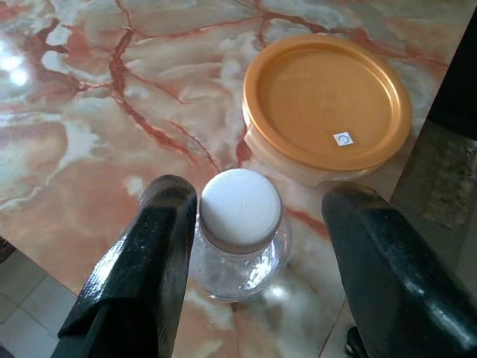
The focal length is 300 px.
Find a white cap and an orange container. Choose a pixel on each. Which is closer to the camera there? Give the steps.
White cap: pixel (241, 209), depth ≈ 9.9 cm
Orange container: pixel (326, 104), depth ≈ 22.9 cm
Compare the depths: 9.9 < 22.9
Answer: white cap
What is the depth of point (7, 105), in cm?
26.7
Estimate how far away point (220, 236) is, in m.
0.097
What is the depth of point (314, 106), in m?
0.227
